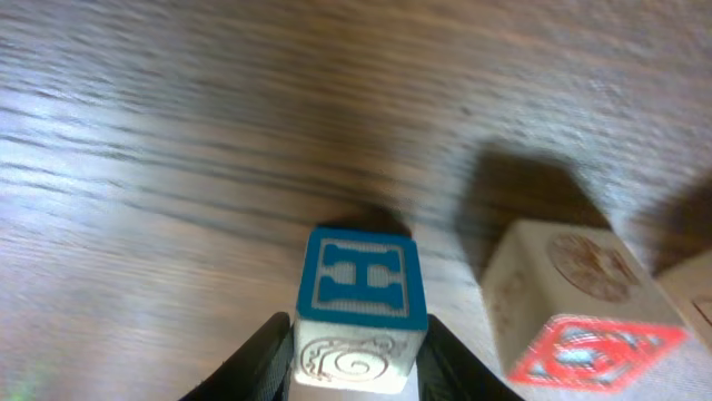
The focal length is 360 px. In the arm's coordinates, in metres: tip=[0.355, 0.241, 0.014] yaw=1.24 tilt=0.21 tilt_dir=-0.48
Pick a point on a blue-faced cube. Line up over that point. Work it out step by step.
Blue-faced cube: pixel (362, 315)
Going straight down, the gripper lands at: (352, 331)
Error right in the picture ≈ 0.002 m
Error up in the picture ≈ 0.015 m
Picture right, in the arm's axes = (cos(yaw), sin(yaw)) = (cos(1.24), sin(1.24)) = (0.325, 0.946)
Picture up, in the arm's axes = (-sin(yaw), cos(yaw)) = (-0.946, 0.325)
Move = error right × picture right + error up × picture up = 0.002 × (0.325, 0.946) + 0.015 × (-0.946, 0.325) = (-0.014, 0.007) m
Goal = tip + move = (0.355, 0.241) + (-0.014, 0.007) = (0.341, 0.248) m
Distance to move = √((-0.014)² + 0.007²) = 0.016 m
Lined up to begin with (within 0.02 m)? 0.016 < 0.02, so yes
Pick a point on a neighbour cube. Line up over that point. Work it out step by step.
Neighbour cube: pixel (586, 323)
Going straight down, the gripper lands at: (352, 331)
Error right in the picture ≈ 0.050 m
Error up in the picture ≈ 0.017 m
Picture right, in the arm's axes = (cos(yaw), sin(yaw)) = (cos(1.24), sin(1.24)) = (0.325, 0.946)
Picture up, in the arm's axes = (-sin(yaw), cos(yaw)) = (-0.946, 0.325)
Move = error right × picture right + error up × picture up = 0.050 × (0.325, 0.946) + 0.017 × (-0.946, 0.325) = (0.000, 0.053) m
Goal = tip + move = (0.355, 0.241) + (0.000, 0.053) = (0.355, 0.294) m
Distance to move = √(0.000² + 0.053²) = 0.053 m
Lined up to begin with (within 0.02 m)? 0.053 ≥ 0.02, so no
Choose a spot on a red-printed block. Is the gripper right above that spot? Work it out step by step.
Red-printed block: pixel (590, 354)
Going straight down, the gripper lands at: (352, 331)
Error right in the picture ≈ 0.055 m
Error up in the picture ≈ 0.006 m, after correcting for the viewing angle (in raw pixels, the point is below the landing spot)
Picture right, in the arm's axes = (cos(yaw), sin(yaw)) = (cos(1.24), sin(1.24)) = (0.325, 0.946)
Picture up, in the arm's axes = (-sin(yaw), cos(yaw)) = (-0.946, 0.325)
Move = error right × picture right + error up × picture up = 0.055 × (0.325, 0.946) + 0.006 × (-0.946, 0.325) = (0.012, 0.054) m
Goal = tip + move = (0.355, 0.241) + (0.012, 0.054) = (0.367, 0.295) m
Distance to move = √(0.012² + 0.054²) = 0.055 m
Lined up (within 0.02 m)? 0.055 ≥ 0.02, so no
